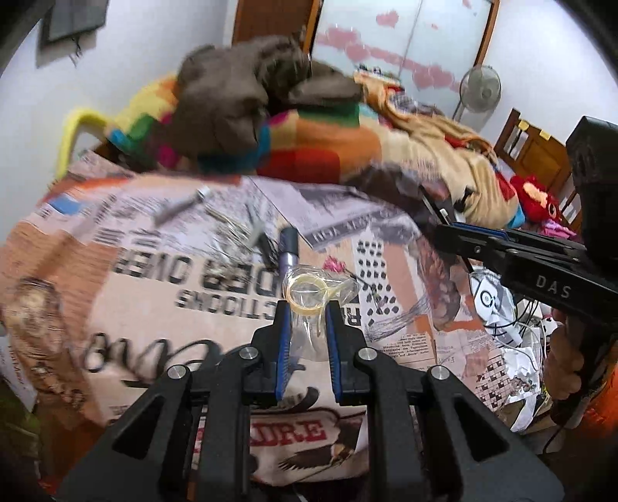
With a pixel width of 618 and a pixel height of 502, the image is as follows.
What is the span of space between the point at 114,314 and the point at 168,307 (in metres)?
0.07

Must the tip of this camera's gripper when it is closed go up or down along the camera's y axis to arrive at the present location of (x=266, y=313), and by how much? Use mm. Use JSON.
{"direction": "down", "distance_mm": 35}

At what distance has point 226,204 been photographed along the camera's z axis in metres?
0.34

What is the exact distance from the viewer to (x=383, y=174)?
45.8cm

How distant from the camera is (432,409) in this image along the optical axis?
0.167ft

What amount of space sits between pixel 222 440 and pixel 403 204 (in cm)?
51.0

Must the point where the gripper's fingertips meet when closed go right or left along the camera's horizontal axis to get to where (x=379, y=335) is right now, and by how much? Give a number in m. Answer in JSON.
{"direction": "right", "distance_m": 0.080}

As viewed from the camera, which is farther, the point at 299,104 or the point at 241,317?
the point at 299,104

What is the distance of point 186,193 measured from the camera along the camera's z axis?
34.9 centimetres

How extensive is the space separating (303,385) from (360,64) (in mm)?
2065

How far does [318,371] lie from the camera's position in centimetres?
21.4

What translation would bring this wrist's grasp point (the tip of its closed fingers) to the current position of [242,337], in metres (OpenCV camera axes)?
(-0.068, 0.056, 0.093)

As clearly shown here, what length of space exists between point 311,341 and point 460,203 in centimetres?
44.4

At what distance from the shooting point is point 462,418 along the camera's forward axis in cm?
4.5

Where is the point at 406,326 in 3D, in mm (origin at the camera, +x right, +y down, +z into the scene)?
(119, 95, 262)

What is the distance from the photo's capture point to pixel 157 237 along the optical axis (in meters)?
0.28

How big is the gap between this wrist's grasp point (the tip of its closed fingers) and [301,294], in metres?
0.01

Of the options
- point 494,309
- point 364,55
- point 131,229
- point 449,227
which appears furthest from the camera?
point 364,55

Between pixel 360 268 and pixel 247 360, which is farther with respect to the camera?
pixel 360 268

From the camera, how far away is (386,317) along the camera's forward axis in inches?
10.50

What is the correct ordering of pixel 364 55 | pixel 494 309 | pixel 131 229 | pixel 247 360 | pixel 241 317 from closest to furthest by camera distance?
pixel 247 360, pixel 241 317, pixel 131 229, pixel 494 309, pixel 364 55

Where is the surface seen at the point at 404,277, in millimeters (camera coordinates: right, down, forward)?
(133, 39, 313)

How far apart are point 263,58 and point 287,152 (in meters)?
0.25

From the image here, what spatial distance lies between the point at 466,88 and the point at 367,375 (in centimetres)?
191.7

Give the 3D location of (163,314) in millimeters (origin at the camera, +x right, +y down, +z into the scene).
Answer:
(-160, 72, 218)

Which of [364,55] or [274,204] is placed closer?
[274,204]

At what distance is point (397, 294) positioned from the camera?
0.29 meters
